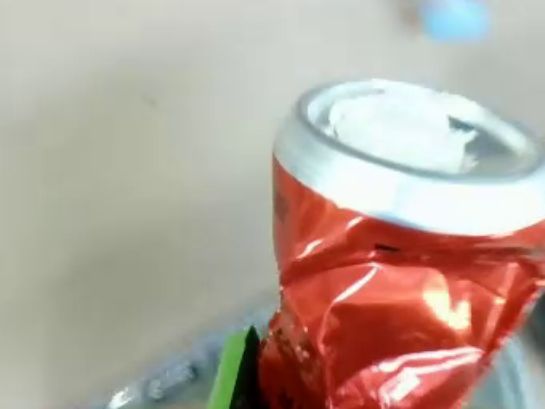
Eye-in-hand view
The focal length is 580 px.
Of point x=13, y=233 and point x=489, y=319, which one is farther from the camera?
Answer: Point x=13, y=233.
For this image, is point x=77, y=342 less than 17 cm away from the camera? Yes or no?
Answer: No.
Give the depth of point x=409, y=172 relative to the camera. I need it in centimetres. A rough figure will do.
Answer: 9 cm.
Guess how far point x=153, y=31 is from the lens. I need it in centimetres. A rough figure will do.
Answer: 28 cm.
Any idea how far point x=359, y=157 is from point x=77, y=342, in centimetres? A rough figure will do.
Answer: 26 cm.
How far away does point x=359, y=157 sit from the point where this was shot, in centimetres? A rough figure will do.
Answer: 9 cm.
